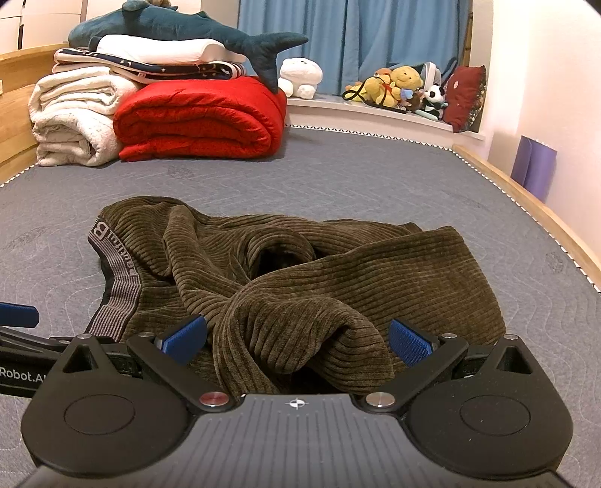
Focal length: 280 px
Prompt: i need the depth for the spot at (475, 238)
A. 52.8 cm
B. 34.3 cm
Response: A

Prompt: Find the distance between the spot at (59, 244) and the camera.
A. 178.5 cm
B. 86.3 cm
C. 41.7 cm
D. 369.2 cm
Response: C

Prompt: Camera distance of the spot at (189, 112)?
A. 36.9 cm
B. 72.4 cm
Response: B

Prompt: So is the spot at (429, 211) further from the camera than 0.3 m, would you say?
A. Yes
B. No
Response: A

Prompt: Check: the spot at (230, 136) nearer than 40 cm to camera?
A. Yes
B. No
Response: B

